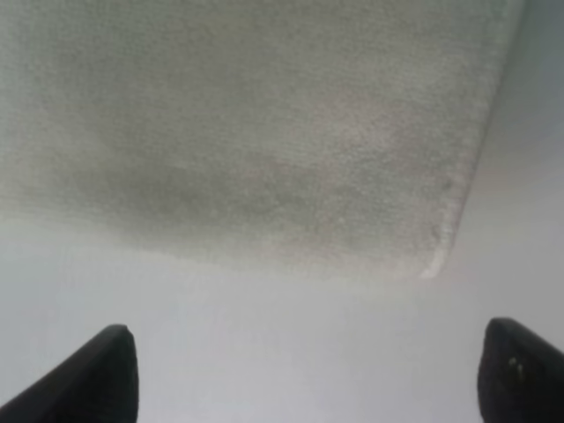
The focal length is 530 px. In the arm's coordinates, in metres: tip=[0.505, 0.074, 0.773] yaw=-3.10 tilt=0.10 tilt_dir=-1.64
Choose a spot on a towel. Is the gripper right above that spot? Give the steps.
Towel: pixel (265, 132)
Going straight down, the gripper lands at: (296, 282)
Offset right in the image ~ -0.008 m
Offset up in the image ~ 0.044 m
Image right, in the arm's axes = (cos(yaw), sin(yaw)) = (cos(-3.10), sin(-3.10)) = (-0.999, -0.042)
Image up, in the arm's axes = (-sin(yaw), cos(yaw)) = (0.042, -0.999)
Move = offset right * image right + offset up * image up = -0.008 * (-0.999, -0.042) + 0.044 * (0.042, -0.999) = (0.010, -0.044) m
New position = tip + move = (0.505, 0.074) + (0.010, -0.044) = (0.515, 0.030) m
Length of the move = sqrt(0.010**2 + (-0.044)**2) = 0.045 m
Lined up (within 0.02 m)? 0.045 >= 0.02, so no
